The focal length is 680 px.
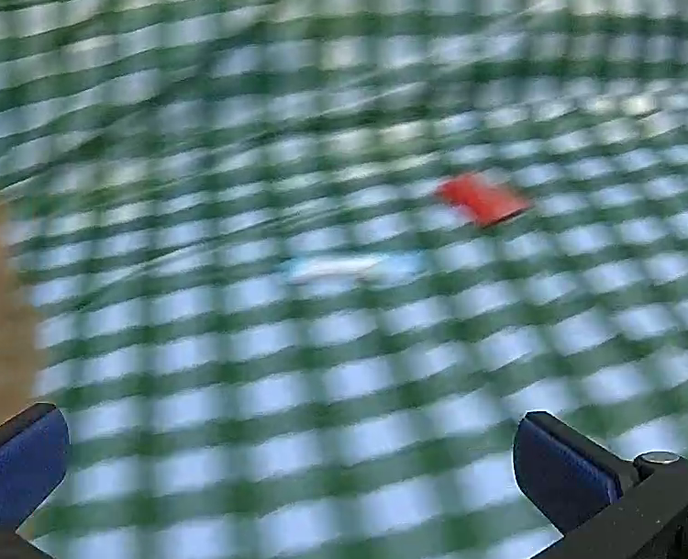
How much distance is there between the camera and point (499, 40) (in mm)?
742

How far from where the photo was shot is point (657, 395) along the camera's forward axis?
1.436ft

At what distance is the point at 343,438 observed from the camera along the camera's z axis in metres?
0.44

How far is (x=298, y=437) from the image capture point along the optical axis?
44.4 cm

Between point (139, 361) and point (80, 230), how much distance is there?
0.730 ft

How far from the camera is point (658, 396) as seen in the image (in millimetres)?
436

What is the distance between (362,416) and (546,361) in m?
0.14

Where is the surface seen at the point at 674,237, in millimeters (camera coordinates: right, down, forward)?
(306, -36, 582)

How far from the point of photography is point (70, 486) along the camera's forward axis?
0.41 m

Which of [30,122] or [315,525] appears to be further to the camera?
[30,122]

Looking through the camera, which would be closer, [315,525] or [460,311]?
[315,525]

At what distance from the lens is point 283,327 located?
534 mm

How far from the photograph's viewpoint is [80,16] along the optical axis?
657 mm

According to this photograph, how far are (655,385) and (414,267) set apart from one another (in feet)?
0.74

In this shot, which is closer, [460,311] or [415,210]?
[460,311]

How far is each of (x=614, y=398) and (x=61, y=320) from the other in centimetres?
44.7

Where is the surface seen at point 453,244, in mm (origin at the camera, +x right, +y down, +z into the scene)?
(97, -30, 599)

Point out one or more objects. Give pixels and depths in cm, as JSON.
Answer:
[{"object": "red packet", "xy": [482, 197], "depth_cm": 64.8}, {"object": "checked cover", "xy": [389, 388], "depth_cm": 47.3}, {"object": "pale blue packet", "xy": [354, 268], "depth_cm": 58.4}]
